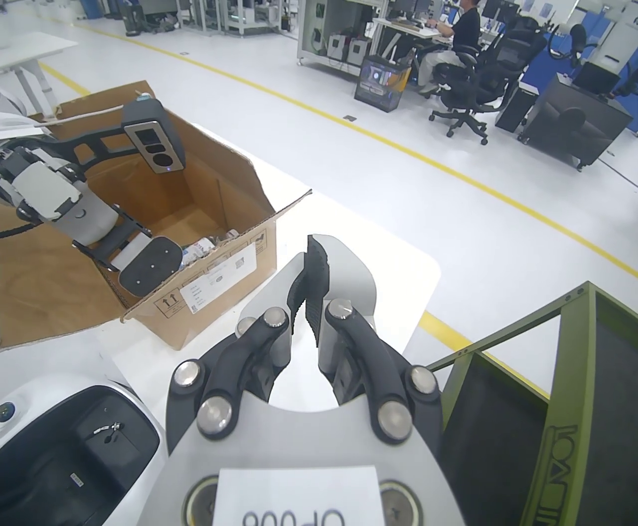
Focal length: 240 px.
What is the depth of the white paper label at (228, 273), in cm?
34.3
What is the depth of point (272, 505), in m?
0.044
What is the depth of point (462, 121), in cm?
235.0
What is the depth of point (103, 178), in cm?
42.5
